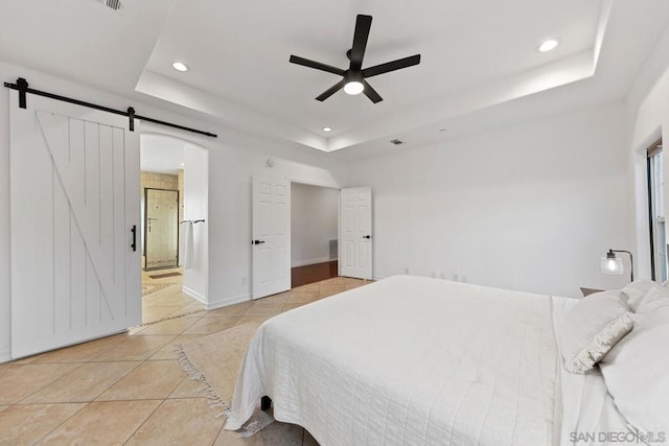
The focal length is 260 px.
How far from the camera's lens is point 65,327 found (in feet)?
8.16

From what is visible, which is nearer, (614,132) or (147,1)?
(147,1)

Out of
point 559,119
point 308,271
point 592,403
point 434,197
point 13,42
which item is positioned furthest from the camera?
point 308,271

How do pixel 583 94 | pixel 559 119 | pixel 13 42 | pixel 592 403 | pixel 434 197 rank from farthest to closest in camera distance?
1. pixel 434 197
2. pixel 559 119
3. pixel 583 94
4. pixel 13 42
5. pixel 592 403

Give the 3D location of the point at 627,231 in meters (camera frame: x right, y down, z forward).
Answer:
(3.39, 0.10, 2.97)

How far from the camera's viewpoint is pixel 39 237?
7.79 feet

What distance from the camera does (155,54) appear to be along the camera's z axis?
2.53 metres

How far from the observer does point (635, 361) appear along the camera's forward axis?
0.80 metres

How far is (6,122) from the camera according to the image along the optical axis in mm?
2254

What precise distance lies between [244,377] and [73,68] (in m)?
3.09

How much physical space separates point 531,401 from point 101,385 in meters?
2.71

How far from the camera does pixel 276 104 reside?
358 cm

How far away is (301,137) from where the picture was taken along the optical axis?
4.48m

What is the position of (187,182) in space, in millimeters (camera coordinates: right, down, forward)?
(-2449, -680, 4277)

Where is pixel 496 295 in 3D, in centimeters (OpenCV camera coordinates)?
(127, 57, 203)

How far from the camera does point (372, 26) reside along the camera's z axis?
216 cm

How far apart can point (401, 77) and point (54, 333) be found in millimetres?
4385

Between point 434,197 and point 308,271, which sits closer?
point 434,197

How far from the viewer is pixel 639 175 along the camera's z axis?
2584 millimetres

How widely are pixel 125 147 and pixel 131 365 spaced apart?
7.31 feet

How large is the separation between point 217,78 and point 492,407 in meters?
3.60

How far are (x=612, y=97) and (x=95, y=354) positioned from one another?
19.5 feet
